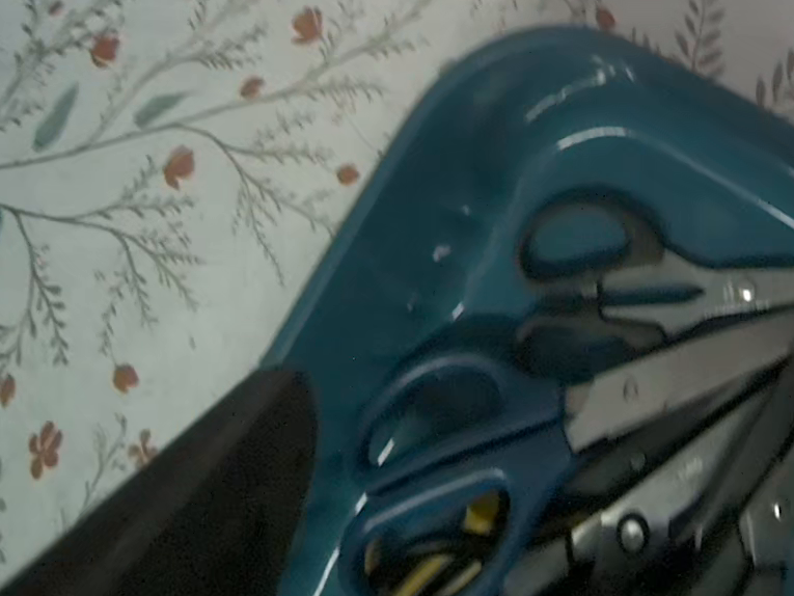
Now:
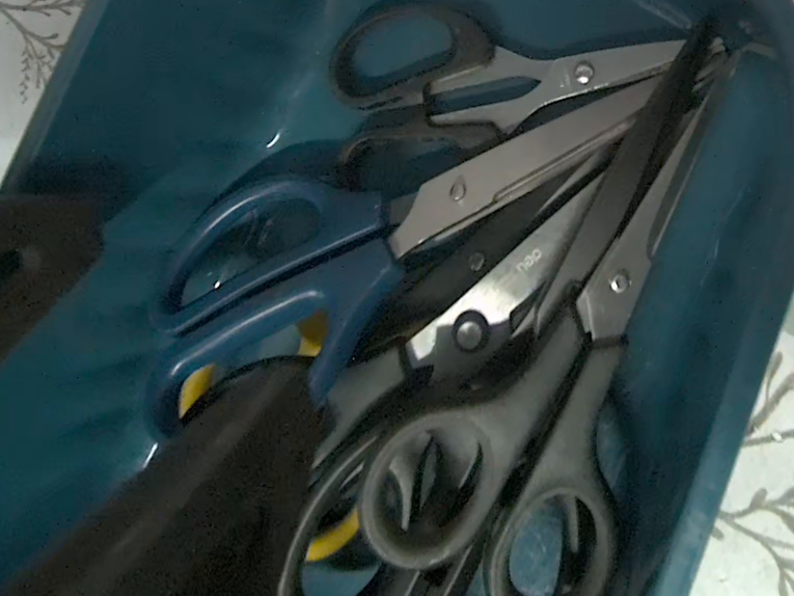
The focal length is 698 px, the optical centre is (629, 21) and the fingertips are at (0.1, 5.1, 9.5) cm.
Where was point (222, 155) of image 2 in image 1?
[412, 319]
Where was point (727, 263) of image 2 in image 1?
out of view
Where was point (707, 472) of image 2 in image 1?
out of view
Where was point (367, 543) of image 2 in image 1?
out of view
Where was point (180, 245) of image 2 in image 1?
[370, 402]
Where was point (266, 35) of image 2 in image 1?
[462, 214]
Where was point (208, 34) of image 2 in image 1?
[419, 212]
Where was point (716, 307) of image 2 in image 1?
out of view
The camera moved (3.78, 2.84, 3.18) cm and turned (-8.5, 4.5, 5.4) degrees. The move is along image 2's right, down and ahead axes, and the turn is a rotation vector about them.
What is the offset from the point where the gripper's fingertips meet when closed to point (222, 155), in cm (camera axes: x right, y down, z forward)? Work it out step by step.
In image 1: (412, 319)
Lens distortion: small
Without the rotation = (412, 319) rotated by (8.5, -4.5, -5.4) degrees = (387, 230)
Shift in x = 387 - 222 = 165 px
Pixels from centre = 387 - 629 = -242 px
Depth = (focal length * move right - pixels from centre * move ahead) / shift = (698 * 3.78 - (-242) * 3.18) / 165 = (2638.44 - (-769.56)) / 165 = 3408 / 165 = 20.7 cm
Right of the camera: about -12.1 cm
Down from the camera: about 3.7 cm
Offset = (right, down, depth) - fingertips = (-12.1, 3.7, 20.7) - (0.1, 5.1, 9.5) = (-12.2, -1.4, 11.2) cm
Between the fingers? no
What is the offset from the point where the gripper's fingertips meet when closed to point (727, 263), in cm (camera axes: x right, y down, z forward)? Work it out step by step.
In image 1: out of view, so can't triangulate
Depth: about 18.6 cm
Right of the camera: about 2.6 cm
Down from the camera: about 6.0 cm
Offset = (right, down, depth) - fingertips = (2.6, 6.0, 18.6) - (0.1, 5.1, 9.5) = (2.5, 0.9, 9.1) cm
Between the fingers? no
